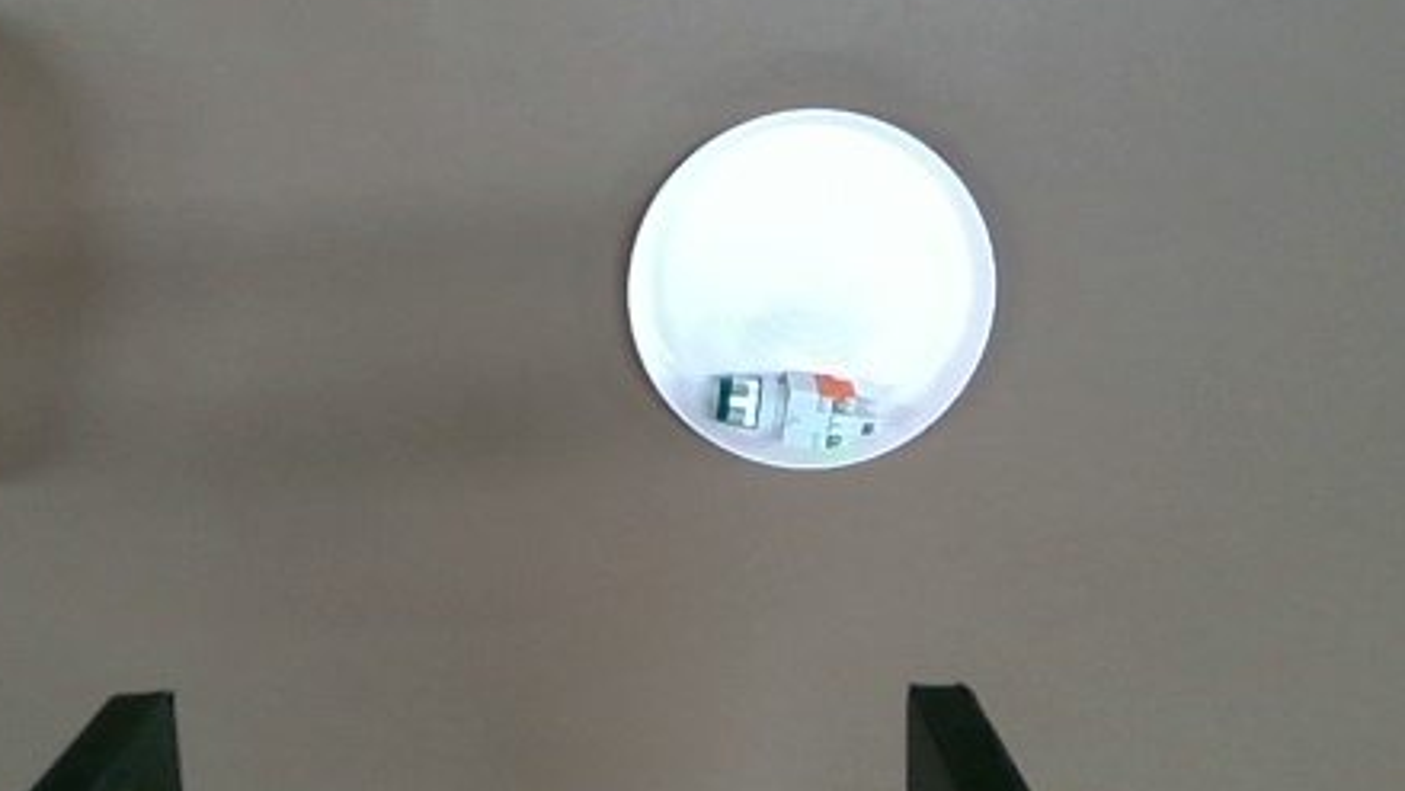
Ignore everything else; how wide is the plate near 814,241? 18.4 centimeters.
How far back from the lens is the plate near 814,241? 63.0 centimeters.
